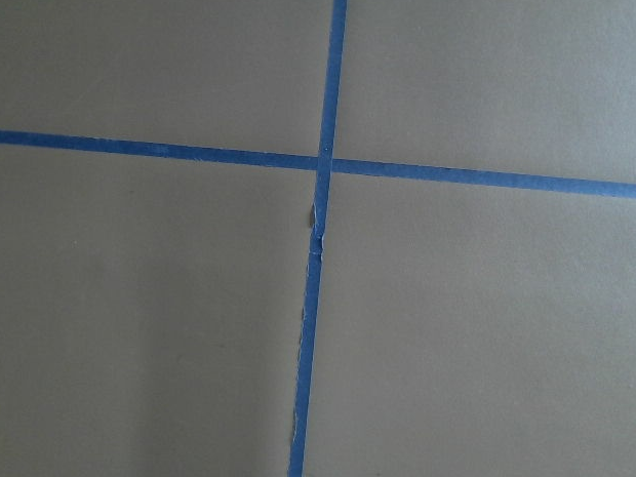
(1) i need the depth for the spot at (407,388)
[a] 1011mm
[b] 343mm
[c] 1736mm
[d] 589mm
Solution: [b] 343mm
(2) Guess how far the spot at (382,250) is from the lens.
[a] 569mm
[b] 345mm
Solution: [b] 345mm
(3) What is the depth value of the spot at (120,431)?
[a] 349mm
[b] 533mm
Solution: [a] 349mm
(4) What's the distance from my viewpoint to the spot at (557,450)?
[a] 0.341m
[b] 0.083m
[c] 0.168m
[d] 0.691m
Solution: [a] 0.341m
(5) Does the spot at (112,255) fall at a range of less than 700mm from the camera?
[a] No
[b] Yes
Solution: [b] Yes
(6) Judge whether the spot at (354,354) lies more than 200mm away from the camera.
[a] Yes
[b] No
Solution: [a] Yes
